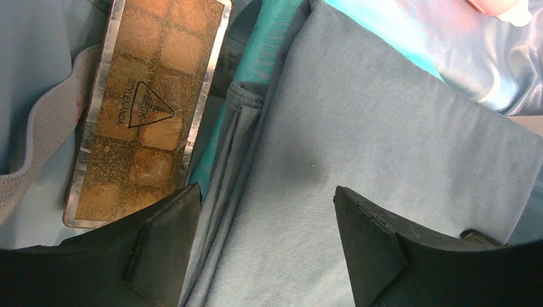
If the gripper always grabs whichever remaining object is closest to the camera, would it grab the grey strap @ column 55, row 113 later than the pink spray bottle @ column 519, row 19?
no
After a quarter turn clockwise, is the pink spray bottle @ column 519, row 19 below or above the grey strap @ column 55, row 113?
below
A shout from the camera bounces off each object. Which of the grey strap @ column 55, row 113 or the pink spray bottle @ column 519, row 19 sends its echo back slower?
the pink spray bottle
Cutting the print down the middle and keeping only the left piece, would you still have most of the grey strap @ column 55, row 113?
yes
